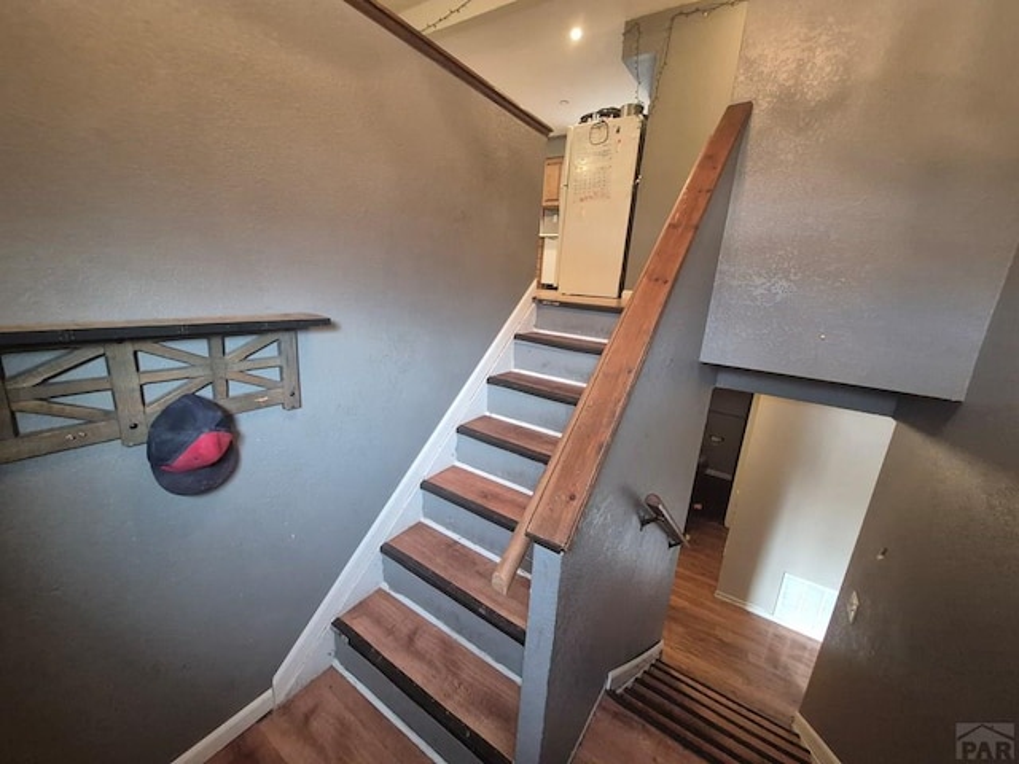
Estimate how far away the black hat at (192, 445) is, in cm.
99.0
